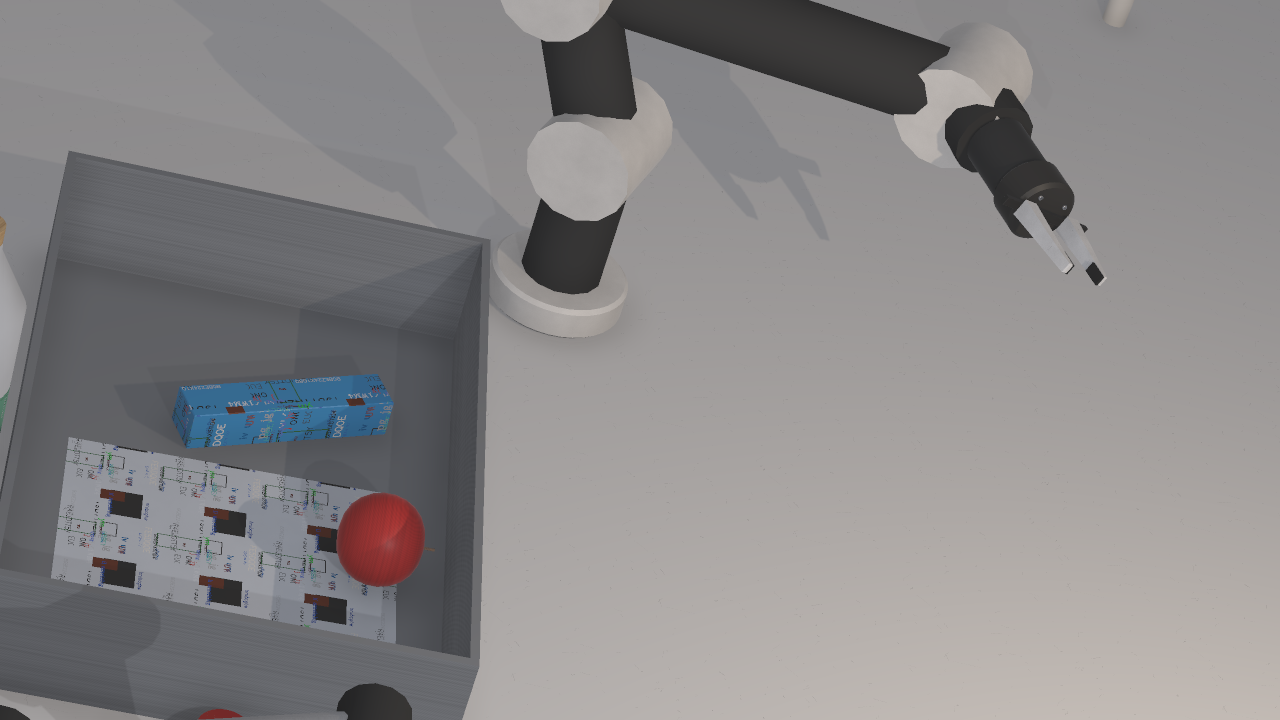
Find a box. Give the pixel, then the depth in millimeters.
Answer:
[281, 410], 3242 millimeters

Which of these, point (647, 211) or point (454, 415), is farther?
point (647, 211)

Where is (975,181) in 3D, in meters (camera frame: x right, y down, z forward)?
(0.366, -0.195, 3.950)

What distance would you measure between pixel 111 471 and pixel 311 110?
657 millimetres

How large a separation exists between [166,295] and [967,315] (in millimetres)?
854

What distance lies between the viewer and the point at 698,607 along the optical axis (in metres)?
3.246

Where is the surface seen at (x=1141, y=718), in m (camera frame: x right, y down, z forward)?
(0.456, 0.326, 3.291)

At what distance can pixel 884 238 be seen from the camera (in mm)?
3810

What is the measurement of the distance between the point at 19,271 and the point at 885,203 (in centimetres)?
98.0

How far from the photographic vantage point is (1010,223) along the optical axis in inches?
132.99

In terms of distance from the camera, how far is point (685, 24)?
337.6 centimetres

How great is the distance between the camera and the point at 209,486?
3.192 metres

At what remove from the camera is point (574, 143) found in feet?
11.154

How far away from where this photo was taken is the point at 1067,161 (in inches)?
158.88

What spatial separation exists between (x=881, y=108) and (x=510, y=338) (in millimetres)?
420

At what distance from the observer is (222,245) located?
3.390 metres

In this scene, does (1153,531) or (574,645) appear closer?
(574,645)

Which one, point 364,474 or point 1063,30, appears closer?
point 364,474
